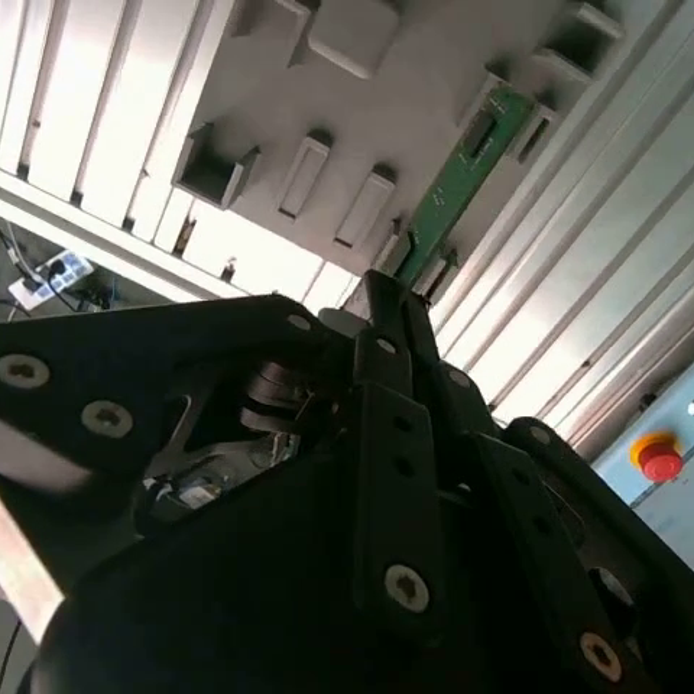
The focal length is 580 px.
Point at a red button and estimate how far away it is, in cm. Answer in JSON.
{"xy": [660, 461], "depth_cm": 41.9}
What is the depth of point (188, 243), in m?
0.424
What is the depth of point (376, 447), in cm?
8.7
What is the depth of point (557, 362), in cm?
45.2
